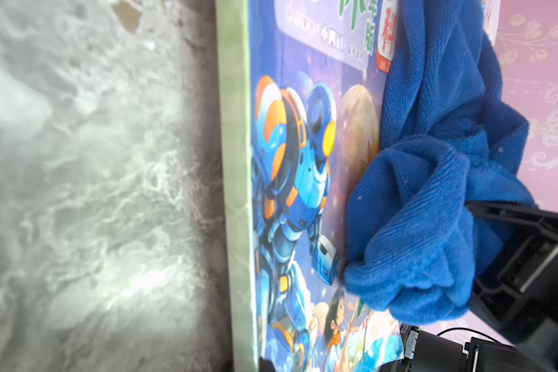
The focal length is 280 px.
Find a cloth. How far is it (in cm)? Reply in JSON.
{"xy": [392, 229], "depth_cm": 13.2}
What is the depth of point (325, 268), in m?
0.142
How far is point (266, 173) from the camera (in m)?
0.091
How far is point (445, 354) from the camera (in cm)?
34.4
